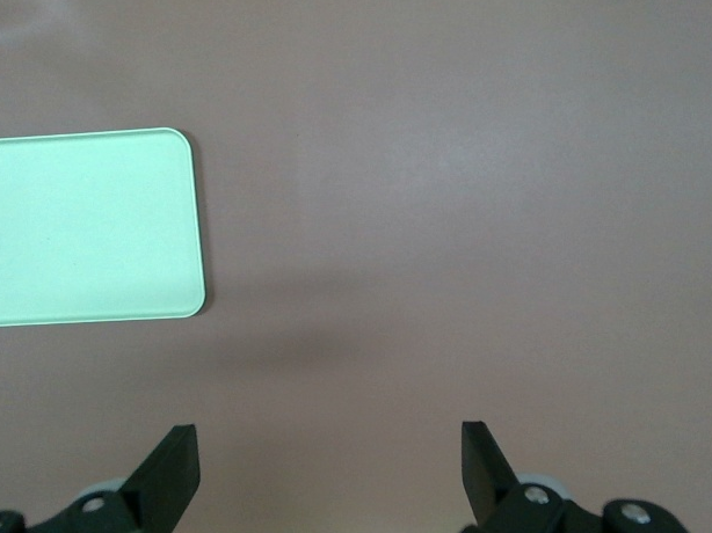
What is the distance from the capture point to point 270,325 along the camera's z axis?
64.4 centimetres

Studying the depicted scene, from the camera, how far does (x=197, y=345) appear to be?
2.144ft

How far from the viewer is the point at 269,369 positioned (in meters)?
0.653

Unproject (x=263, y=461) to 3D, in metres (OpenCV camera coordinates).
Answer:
(-0.138, 0.293, 0.671)

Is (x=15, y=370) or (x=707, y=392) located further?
(x=15, y=370)

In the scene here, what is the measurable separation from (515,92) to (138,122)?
514 mm

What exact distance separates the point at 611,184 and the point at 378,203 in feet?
1.036

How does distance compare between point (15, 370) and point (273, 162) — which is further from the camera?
point (15, 370)

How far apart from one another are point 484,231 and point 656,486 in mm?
456

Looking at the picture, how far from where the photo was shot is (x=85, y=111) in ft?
2.034

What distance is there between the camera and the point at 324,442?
662 millimetres

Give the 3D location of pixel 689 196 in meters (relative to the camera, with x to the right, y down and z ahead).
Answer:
(0.450, -0.095, 0.595)

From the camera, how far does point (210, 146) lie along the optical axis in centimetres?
61.8

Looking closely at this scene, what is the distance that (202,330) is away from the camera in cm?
65.1

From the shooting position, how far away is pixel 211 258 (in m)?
0.637

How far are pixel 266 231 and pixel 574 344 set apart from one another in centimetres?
46.2

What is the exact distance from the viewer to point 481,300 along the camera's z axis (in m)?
0.626

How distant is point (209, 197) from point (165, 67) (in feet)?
0.603

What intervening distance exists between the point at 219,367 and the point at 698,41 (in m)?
0.783

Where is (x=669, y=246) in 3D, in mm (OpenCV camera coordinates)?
(429, -28, 604)

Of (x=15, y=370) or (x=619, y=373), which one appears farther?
(x=15, y=370)
